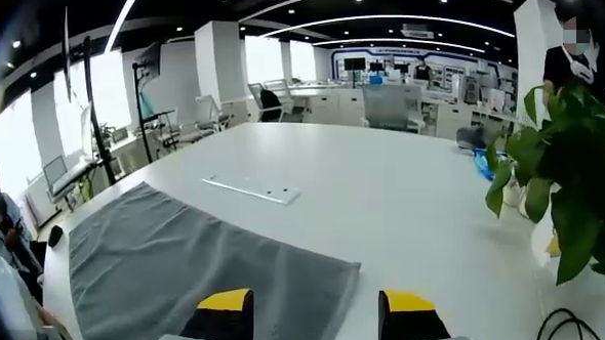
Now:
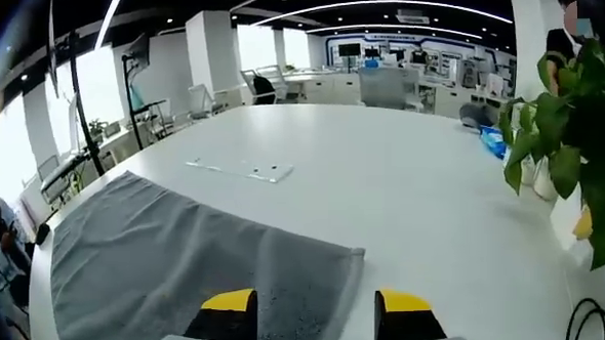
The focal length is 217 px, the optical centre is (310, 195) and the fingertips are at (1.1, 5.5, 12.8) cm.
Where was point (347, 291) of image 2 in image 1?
[344, 298]
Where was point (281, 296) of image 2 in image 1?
[290, 303]
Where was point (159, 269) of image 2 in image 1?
[187, 278]
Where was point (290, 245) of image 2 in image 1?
[301, 259]
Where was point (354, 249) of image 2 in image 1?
[352, 263]
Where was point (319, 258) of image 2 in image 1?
[323, 271]
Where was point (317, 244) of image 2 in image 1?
[322, 258]
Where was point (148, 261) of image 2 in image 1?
[176, 270]
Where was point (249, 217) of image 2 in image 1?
[266, 235]
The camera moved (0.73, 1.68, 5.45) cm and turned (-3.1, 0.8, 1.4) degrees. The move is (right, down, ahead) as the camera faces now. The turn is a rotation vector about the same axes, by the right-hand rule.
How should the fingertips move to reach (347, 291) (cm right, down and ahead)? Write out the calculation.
Match in image 1: (344, 298)
Lens distortion: too large to triangulate
Estimated depth ≈ 17.4 cm
Right of the camera ≈ 3.2 cm
Down from the camera ≈ 8.4 cm
From the fingertips = (right, down, depth) − fingertips = (3.2, 8.4, 17.4) − (1.1, 5.5, 12.8) = (2.1, 2.9, 4.6) cm
If I closed now, would that point be between the fingertips? no
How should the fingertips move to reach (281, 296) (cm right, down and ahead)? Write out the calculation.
Match in image 1: (290, 303)
Lens distortion: too large to triangulate
Estimated depth ≈ 17.4 cm
Right of the camera ≈ -2.5 cm
Down from the camera ≈ 8.8 cm
From the fingertips = (right, down, depth) − fingertips = (-2.5, 8.8, 17.4) − (1.1, 5.5, 12.8) = (-3.6, 3.3, 4.6) cm
If I closed now, would that point be between the fingertips? no
